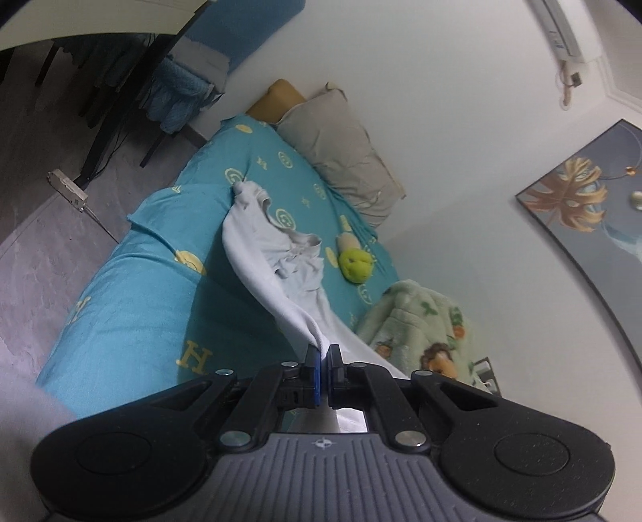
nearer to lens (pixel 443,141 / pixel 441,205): Pixel 443,141
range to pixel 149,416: 0.061 meters
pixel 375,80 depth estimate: 1.157 meters
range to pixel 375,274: 1.198 meters
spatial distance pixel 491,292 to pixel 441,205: 0.691 meters
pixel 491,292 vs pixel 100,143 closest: Pixel 100,143
